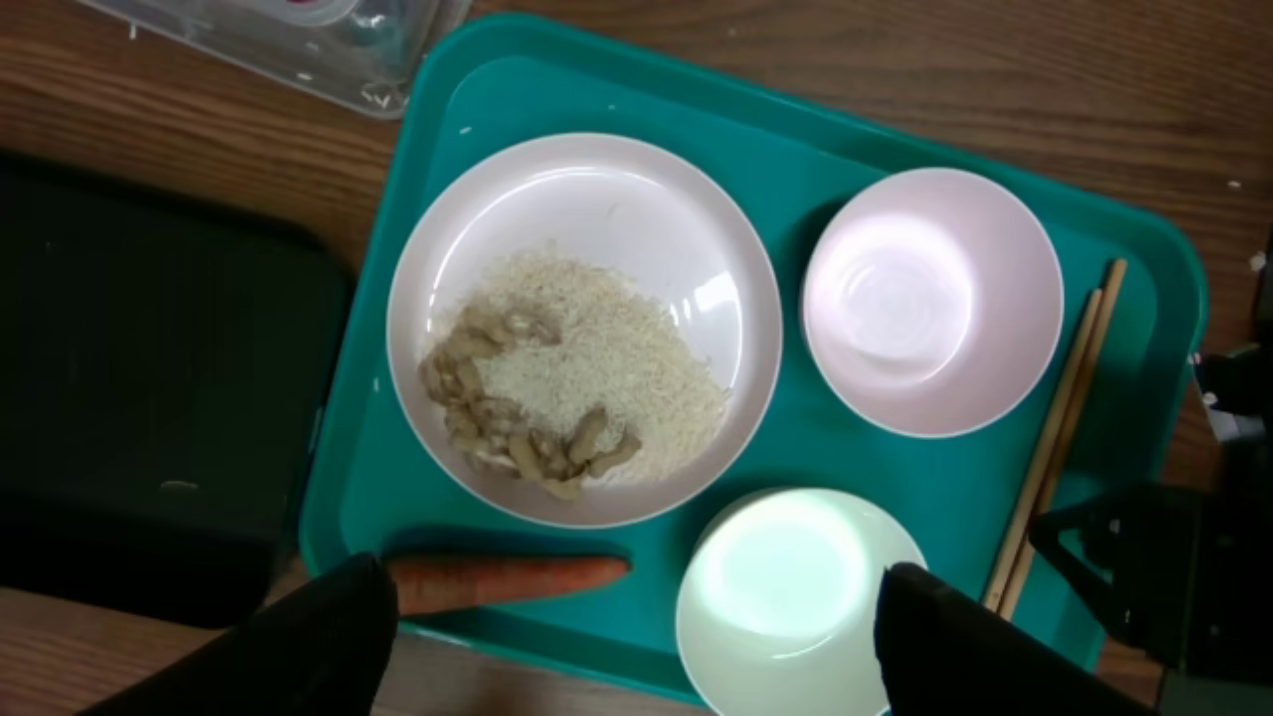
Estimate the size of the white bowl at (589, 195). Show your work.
Physical size ~ 18.6 cm
Edges: (584, 134), (584, 526)
Size in the image = 526 - 134 = 392 px
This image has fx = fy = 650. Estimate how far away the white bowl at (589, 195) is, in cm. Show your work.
Depth = focal length * physical size / size in the image = 650 * 18.6 / 392 = 30.8 cm
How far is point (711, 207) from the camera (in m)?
0.31
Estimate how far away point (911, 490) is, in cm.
33.7
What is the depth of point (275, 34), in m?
0.29
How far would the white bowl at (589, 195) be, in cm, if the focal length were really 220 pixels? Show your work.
Depth = focal length * physical size / size in the image = 220 * 18.6 / 392 = 10.4 cm
